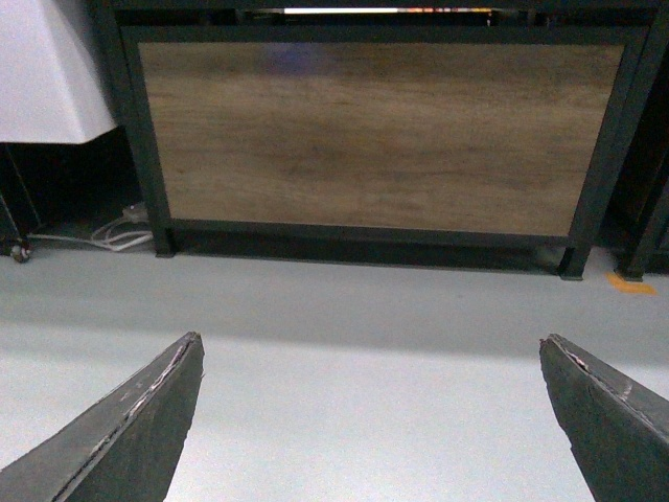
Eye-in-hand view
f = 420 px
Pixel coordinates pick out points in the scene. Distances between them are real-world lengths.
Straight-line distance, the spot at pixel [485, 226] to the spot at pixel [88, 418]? 104 centimeters.
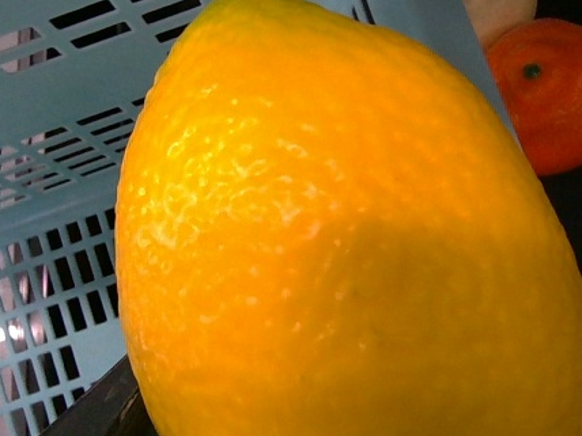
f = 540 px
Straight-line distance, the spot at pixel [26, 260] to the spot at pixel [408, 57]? 34 centimeters.
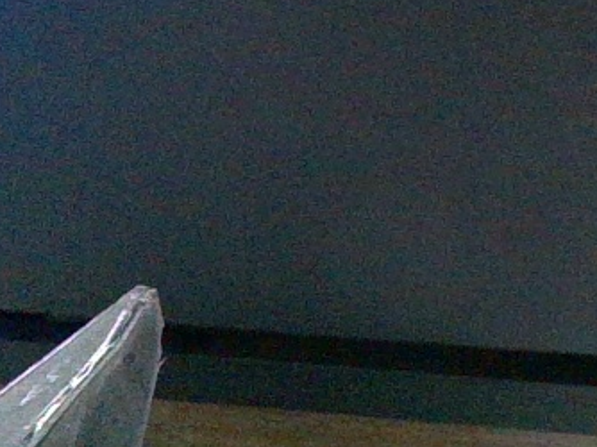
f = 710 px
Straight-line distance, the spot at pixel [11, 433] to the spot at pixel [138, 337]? 2 centimeters.
